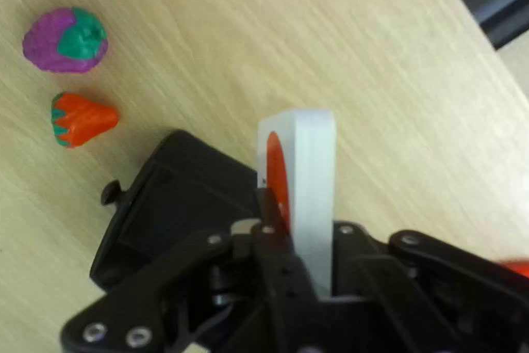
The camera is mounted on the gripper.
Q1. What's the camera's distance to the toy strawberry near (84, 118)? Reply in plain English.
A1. The toy strawberry near (84, 118) sits 29.5 cm from the camera.

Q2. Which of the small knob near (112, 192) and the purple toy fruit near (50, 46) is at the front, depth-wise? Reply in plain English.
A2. Looking at the small knob near (112, 192) and the purple toy fruit near (50, 46), what sits nearer the lens is the purple toy fruit.

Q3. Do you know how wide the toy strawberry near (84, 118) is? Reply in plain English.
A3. The width across the toy strawberry near (84, 118) works out to 4.5 cm.

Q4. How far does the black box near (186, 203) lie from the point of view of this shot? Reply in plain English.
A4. Relative to the camera, the black box near (186, 203) sits at a depth of 34.5 cm.

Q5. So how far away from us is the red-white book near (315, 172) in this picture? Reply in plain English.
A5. Looking through the camera, the red-white book near (315, 172) is about 11.8 cm away.

